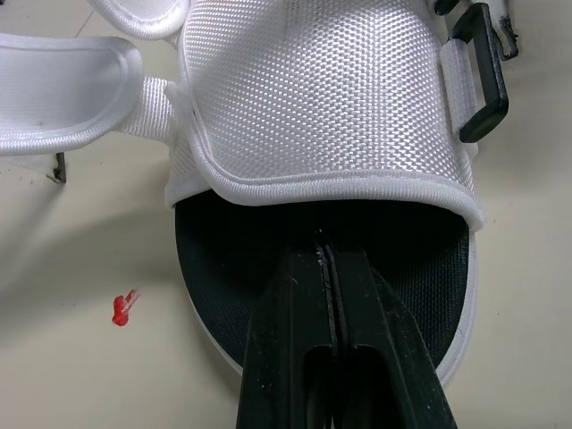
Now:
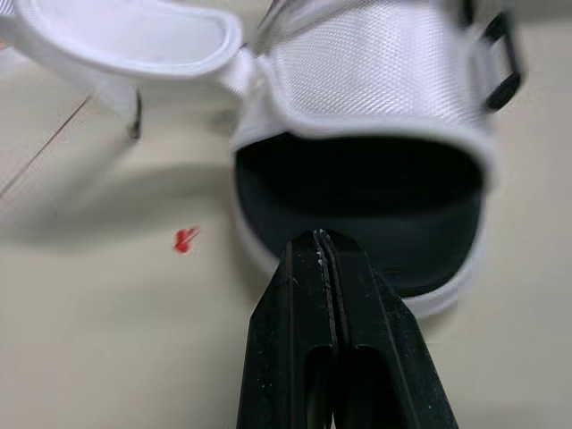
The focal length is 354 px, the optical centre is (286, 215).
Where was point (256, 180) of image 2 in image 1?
[193, 228]
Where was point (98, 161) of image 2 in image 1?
[22, 217]
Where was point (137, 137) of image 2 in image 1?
[62, 181]
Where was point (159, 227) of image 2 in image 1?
[95, 295]
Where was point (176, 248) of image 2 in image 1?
[114, 319]
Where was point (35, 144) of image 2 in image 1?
out of view
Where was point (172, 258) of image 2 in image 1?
[112, 334]
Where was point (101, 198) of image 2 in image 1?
[28, 266]
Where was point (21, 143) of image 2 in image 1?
out of view
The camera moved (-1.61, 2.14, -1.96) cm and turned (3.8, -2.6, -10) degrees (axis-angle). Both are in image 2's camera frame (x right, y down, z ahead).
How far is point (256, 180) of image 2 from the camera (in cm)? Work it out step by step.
Match in image 1: (193, 228)
Lens distortion: small
With the camera's turn undone = (193, 228) rotated by (-3.8, 2.6, 10) degrees = (207, 236)
Parallax in y = 236 - 180 = 56 px
Pixels from centre = 236 - 215 = 21 px
Depth = (focal length × move down - pixels from centre × move ahead) / parallax = (354 × 2.14 - 21 × (-1.96)) / 56 = (757.56 - (-41.16)) / 56 = 798.72 / 56 = 14.3 cm
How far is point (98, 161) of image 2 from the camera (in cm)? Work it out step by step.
Match in image 1: (22, 217)
Lens distortion: small
With the camera's turn undone = (22, 217) rotated by (-3.8, 2.6, 10) degrees = (48, 197)
Parallax in x = 48 - 98 = -50 px
Pixels from centre = 48 - 286 = -238 px
Depth = (focal length × move right - pixels from centre × move ahead) / parallax = (354 × (-1.61) - (-238) × (-1.96)) / (-50) = (-569.94 - 466.48) / (-50) = -1036.42 / (-50) = 20.7 cm
